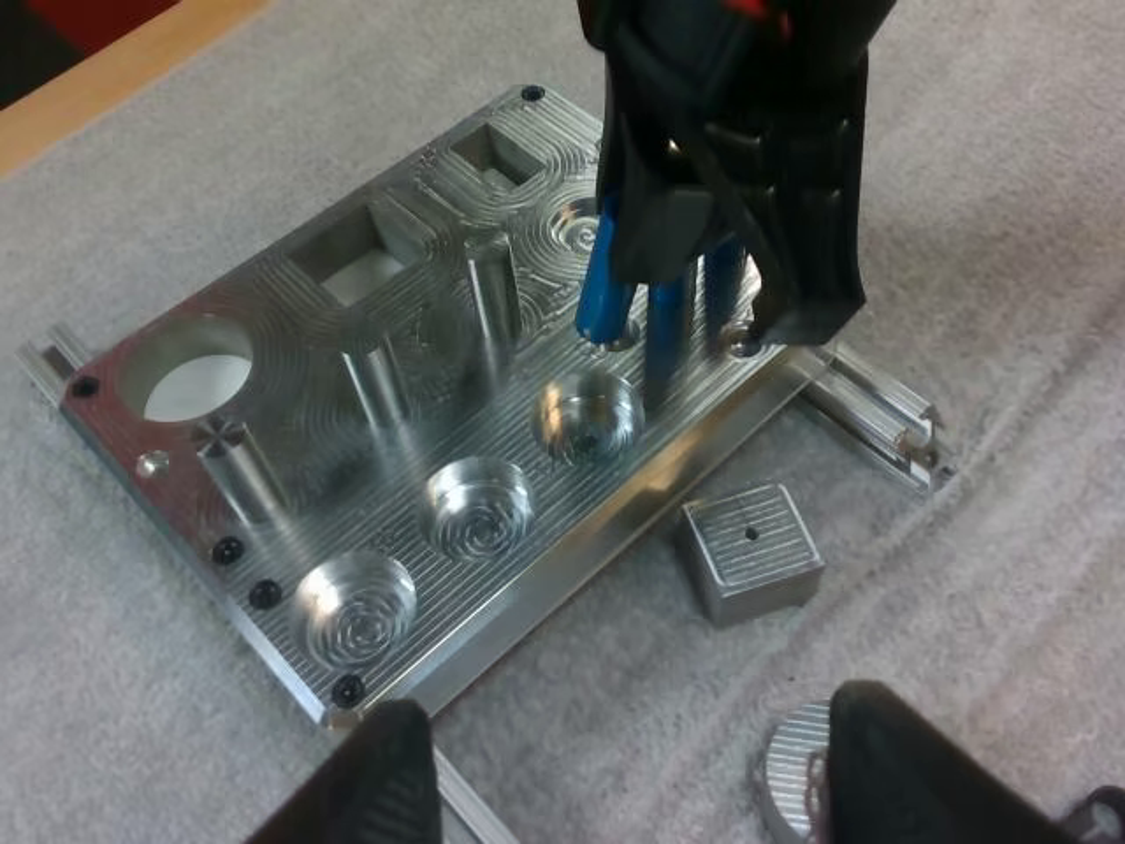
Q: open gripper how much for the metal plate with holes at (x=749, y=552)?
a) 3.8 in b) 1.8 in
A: b) 1.8 in
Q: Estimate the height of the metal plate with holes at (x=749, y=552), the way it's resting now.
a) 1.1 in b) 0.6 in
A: a) 1.1 in
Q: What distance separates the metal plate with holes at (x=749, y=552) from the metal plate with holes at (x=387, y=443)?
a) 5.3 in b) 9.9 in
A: a) 5.3 in
